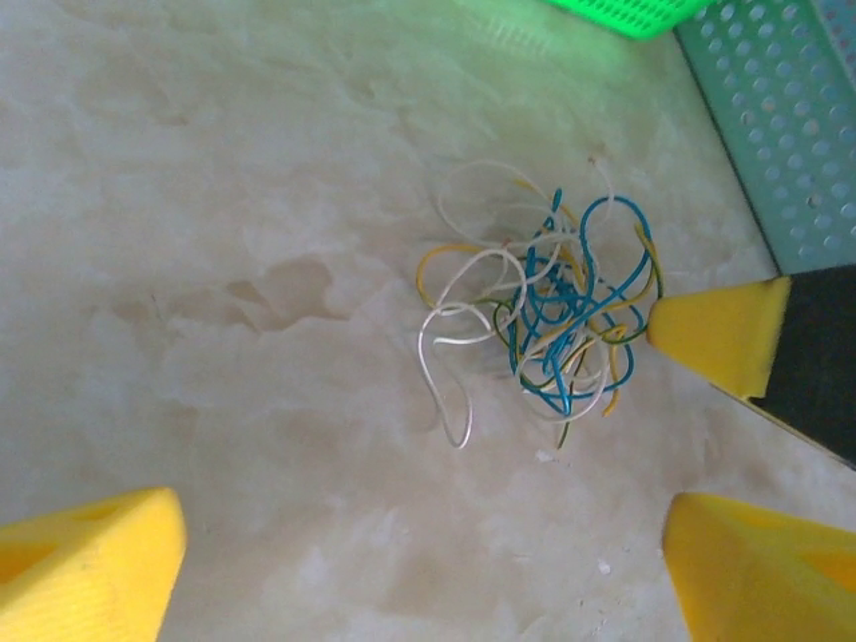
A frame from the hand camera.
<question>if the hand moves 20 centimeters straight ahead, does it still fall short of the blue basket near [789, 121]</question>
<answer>Yes.</answer>
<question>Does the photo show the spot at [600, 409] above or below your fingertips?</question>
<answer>Above.</answer>
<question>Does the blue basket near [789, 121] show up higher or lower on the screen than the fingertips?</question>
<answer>Higher.</answer>
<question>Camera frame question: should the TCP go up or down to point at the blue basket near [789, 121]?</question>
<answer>Up.</answer>
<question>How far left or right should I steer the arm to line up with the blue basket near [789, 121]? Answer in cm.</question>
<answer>24.4 centimeters to the right.</answer>
